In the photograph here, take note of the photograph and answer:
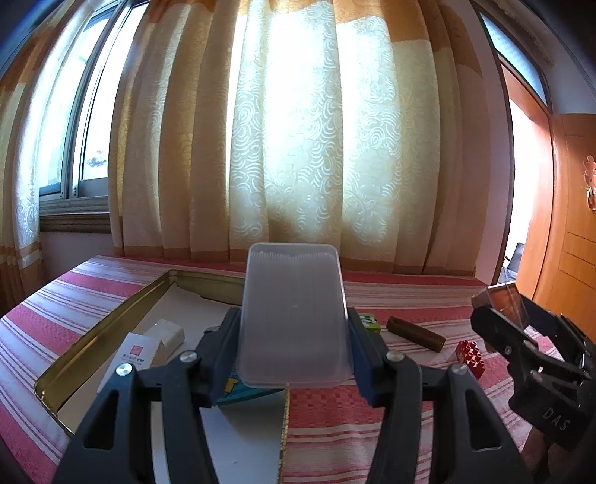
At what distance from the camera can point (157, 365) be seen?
0.16 m

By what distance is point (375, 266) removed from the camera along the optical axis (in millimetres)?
544

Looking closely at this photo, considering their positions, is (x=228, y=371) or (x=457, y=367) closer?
(x=457, y=367)

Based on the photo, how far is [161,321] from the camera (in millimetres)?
228

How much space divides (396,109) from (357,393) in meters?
0.54

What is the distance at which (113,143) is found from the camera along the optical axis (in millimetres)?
372

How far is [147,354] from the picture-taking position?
0.511 feet

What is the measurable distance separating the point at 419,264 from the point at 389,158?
0.30 meters

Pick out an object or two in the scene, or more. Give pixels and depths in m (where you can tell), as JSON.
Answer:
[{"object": "blue card", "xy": [238, 391], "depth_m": 0.147}, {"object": "gold tin tray", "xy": [111, 316], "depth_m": 0.183}, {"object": "white carton", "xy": [149, 346], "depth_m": 0.164}, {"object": "brown comb-like bar", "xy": [415, 333], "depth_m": 0.278}, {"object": "red toy brick", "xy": [471, 353], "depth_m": 0.213}, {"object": "green packet", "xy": [367, 322]}]

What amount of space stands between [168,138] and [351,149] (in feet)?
1.31

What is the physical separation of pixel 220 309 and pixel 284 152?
1.146 ft

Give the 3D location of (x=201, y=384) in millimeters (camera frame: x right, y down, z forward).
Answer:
(-32, 46, 67)

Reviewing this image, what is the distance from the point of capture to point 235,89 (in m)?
0.38

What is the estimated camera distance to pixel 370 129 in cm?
43.2

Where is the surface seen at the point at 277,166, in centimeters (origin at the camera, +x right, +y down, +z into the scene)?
(-3.1, -19.5, 47.9)

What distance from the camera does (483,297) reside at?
0.10 m

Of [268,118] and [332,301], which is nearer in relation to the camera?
[332,301]
